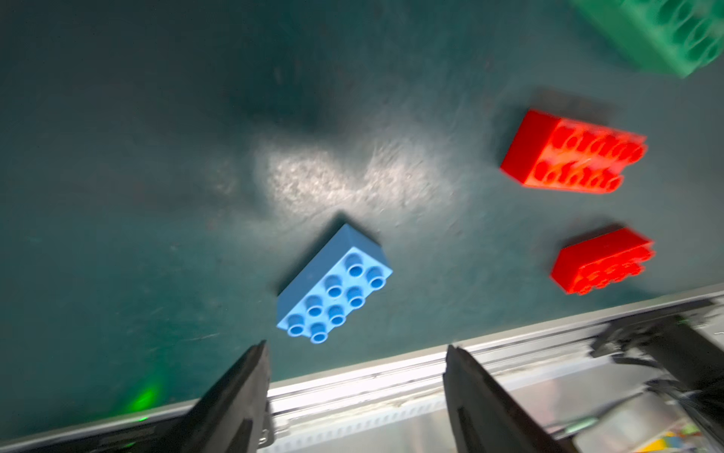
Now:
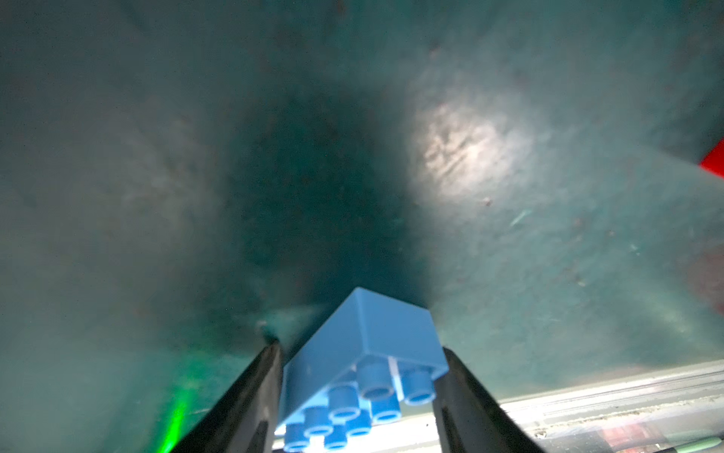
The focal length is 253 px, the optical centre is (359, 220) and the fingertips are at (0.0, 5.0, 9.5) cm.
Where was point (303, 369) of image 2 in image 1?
[306, 277]
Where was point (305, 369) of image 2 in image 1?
[307, 276]
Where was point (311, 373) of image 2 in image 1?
[312, 277]
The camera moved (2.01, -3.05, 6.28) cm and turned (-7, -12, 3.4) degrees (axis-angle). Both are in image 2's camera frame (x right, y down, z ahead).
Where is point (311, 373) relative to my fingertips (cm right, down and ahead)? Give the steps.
Same point in image 1: (312, 277)
Lens distortion: small
With the camera's turn undone = (312, 277) rotated by (7, 12, -3.4) degrees = (368, 246)
Parallax in y = 246 - 373 = -127 px
Pixels from centre = 246 - 220 = 26 px
Depth = (focal length * move down - pixels from centre * move ahead) / parallax = (253 * (-3.05) - 26 * 6.28) / (-127) = (-771.65 - 163.28) / (-127) = -934.93 / (-127) = 7.4 cm
Right of the camera: about -1.4 cm
Down from the camera: about 4.2 cm
Offset = (right, down, depth) - fingertips = (-1.4, 4.2, 7.4) - (0.0, 5.0, 9.5) = (-1.4, -0.8, -2.1) cm
Between the fingers? maybe
